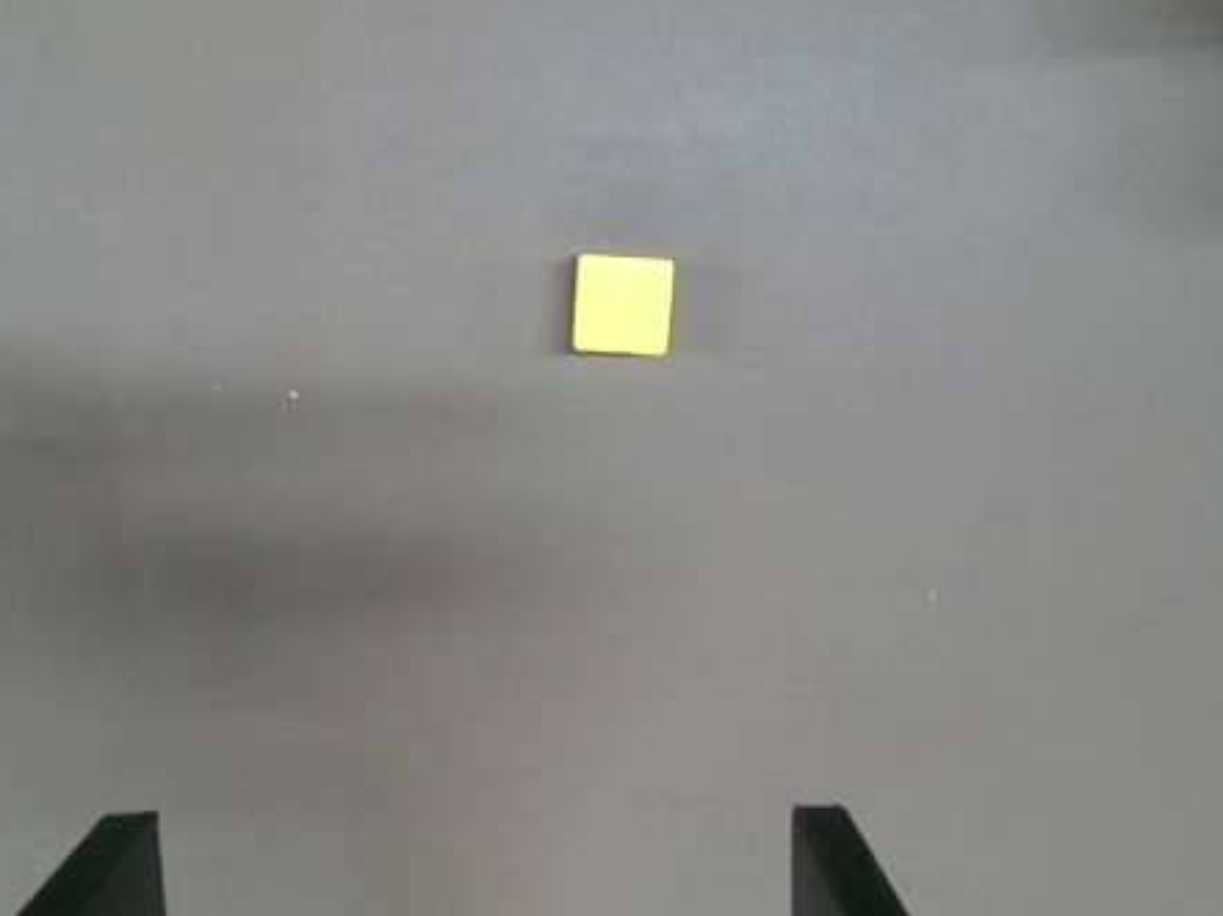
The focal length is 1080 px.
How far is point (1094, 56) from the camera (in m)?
0.568
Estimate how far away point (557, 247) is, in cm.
59.5
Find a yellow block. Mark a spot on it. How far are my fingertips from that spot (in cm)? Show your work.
Where the fingertips would meet: pixel (478, 828), depth ≈ 16.4 cm
Yellow block: pixel (626, 289), depth ≈ 55.8 cm
Forward = object depth − fingertip depth = 55.8 − 16.4 = 39.4 cm
Right of the fingertips ≈ 5.1 cm
Down from the fingertips ≈ -13.8 cm
Total distance = √(forward² + right² + down²) = √(39.4² + 5.1² + (-13.8)²) = 42.1 cm
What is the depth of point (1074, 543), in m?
0.621
